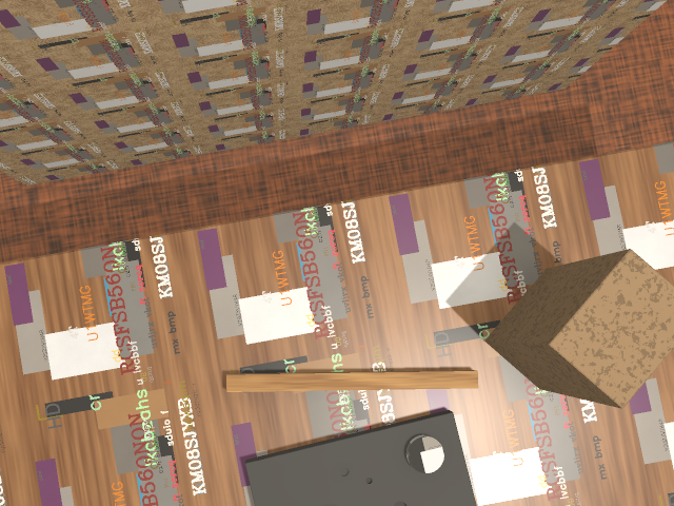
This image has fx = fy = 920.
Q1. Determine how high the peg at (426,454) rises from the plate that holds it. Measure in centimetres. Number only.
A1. 1.1

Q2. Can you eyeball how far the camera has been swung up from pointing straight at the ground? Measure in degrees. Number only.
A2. 6

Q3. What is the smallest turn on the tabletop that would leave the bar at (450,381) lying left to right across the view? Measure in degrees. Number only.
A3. 1

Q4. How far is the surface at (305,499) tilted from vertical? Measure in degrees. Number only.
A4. 90

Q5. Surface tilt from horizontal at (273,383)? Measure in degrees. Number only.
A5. 0

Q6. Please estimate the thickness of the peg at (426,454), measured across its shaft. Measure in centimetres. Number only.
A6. 3.3

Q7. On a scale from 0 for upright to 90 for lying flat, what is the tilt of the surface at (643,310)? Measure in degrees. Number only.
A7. 90

